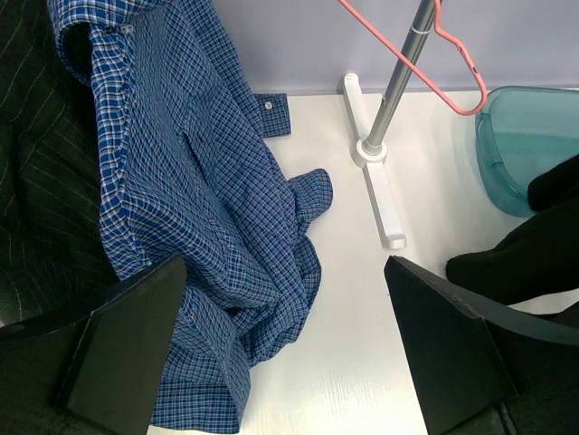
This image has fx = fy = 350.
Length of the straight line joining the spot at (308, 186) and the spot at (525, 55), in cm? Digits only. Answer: 55.0
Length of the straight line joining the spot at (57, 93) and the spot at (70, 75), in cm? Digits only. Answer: 2.1
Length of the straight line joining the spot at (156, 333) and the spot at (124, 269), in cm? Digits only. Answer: 10.0
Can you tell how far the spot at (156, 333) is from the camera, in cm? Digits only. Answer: 11.7
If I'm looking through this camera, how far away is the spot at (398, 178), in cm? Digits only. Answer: 62.0
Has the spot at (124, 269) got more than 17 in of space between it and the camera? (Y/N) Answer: N
